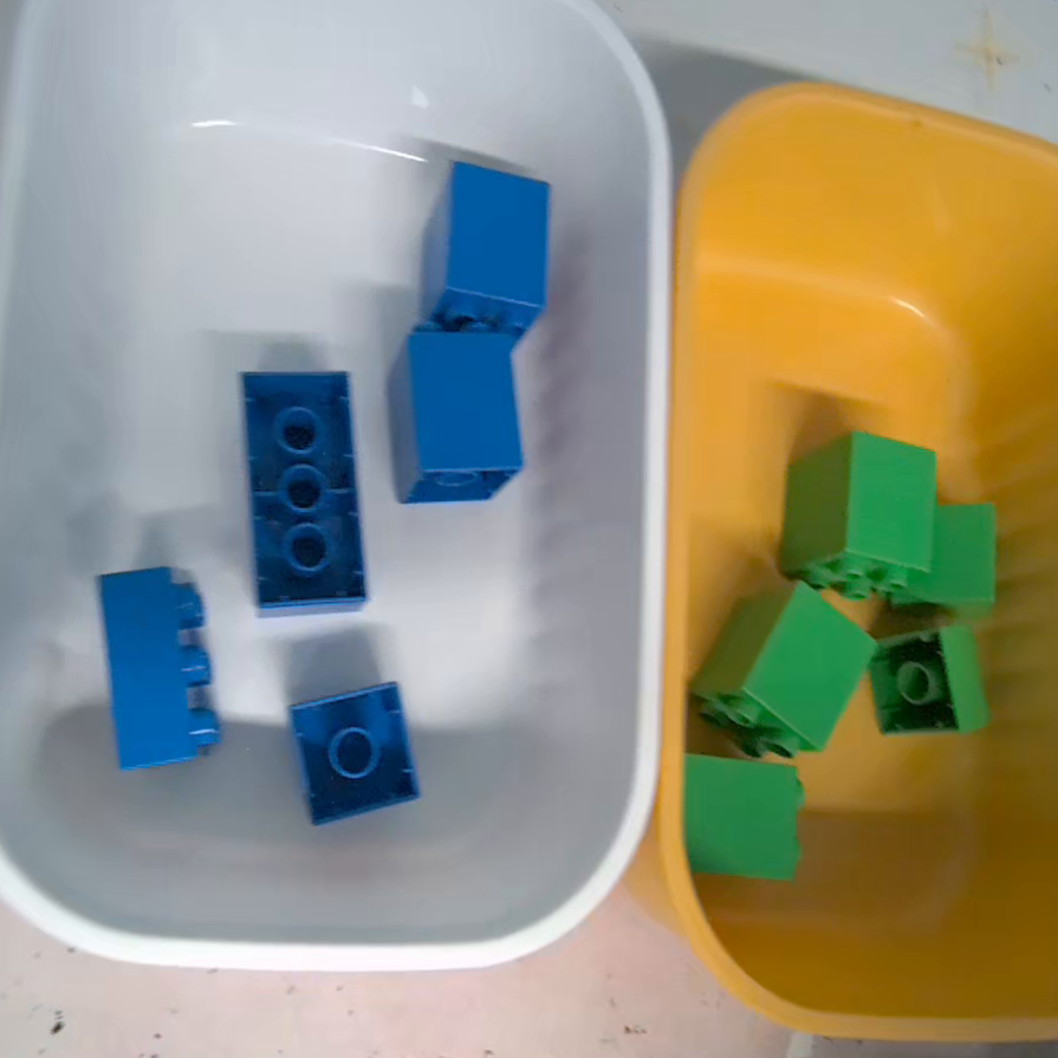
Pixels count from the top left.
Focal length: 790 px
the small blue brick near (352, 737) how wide Roughly 3.1 cm.
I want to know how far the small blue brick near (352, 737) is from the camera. Roughly 22.5 cm.
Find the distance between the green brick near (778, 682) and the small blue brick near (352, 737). Roughly 12.6 cm.
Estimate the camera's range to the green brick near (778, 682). Roughly 23.5 cm.
